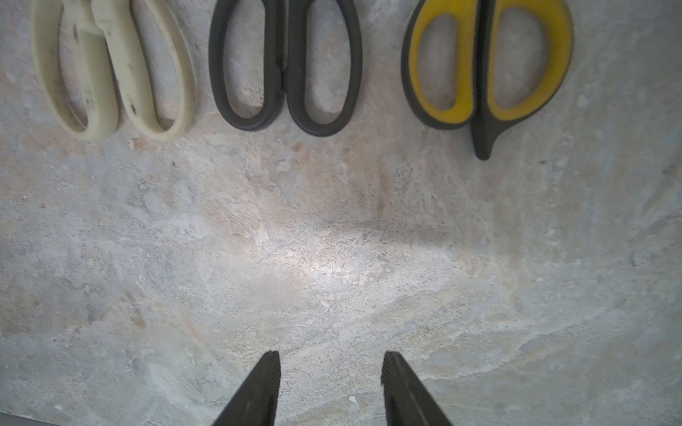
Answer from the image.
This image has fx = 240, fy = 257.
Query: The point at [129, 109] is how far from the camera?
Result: It's 0.124 m away.
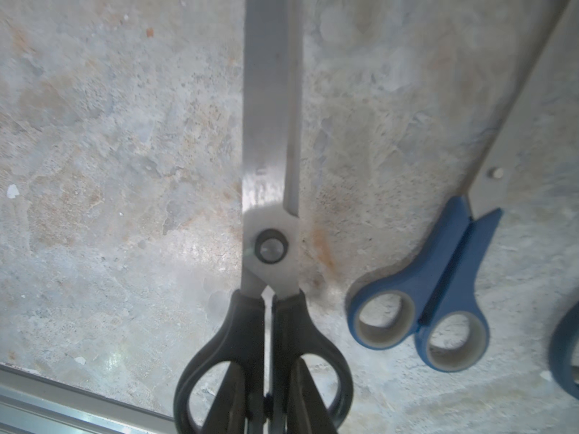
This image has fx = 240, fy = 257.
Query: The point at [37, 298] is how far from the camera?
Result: It's 0.142 m away.
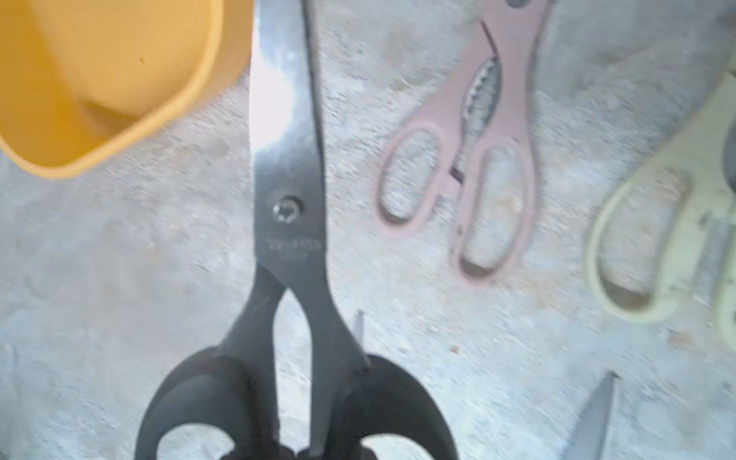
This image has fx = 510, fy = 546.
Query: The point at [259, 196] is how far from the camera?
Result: It's 0.098 m away.
